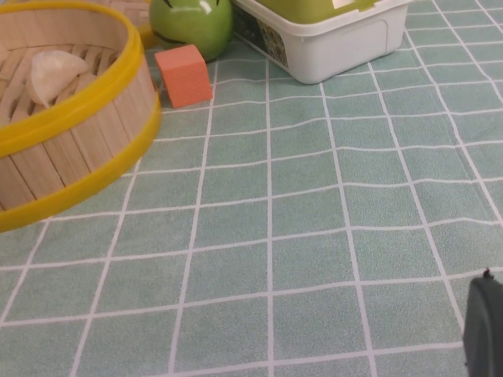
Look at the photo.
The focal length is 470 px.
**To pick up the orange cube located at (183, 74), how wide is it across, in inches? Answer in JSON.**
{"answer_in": 1.4}

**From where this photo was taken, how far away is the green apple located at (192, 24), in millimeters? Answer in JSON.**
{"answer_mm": 403}

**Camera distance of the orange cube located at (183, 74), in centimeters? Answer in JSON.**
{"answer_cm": 38.1}

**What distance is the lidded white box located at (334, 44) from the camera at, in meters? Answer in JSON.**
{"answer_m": 0.390}

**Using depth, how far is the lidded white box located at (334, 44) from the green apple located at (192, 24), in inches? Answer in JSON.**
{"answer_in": 4.8}

